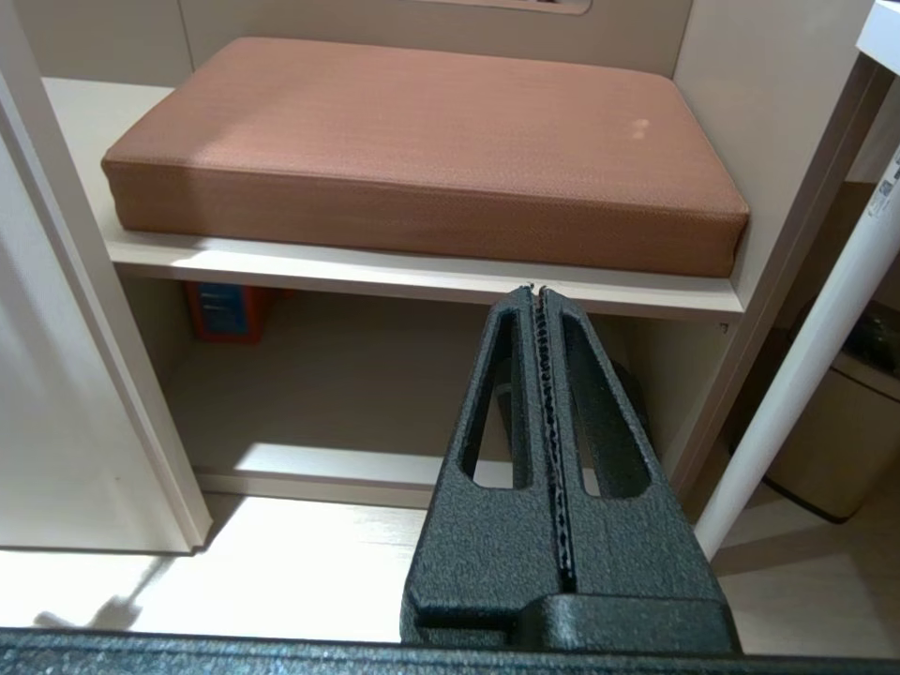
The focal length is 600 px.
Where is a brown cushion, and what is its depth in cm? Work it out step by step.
Location: (329, 143)
Edges: (132, 128), (728, 176)
Span in the image = √((728 − 132)² + (176 − 128)²) = 598 px
True span ≈ 67.3 cm
Depth = focal length × true span / span in the image = 600 × 67.3 / 598 = 67.5 cm
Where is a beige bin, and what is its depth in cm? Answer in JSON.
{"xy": [867, 411], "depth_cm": 82.2}
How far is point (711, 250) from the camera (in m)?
0.664
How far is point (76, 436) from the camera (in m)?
0.678
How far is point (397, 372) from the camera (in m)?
1.045
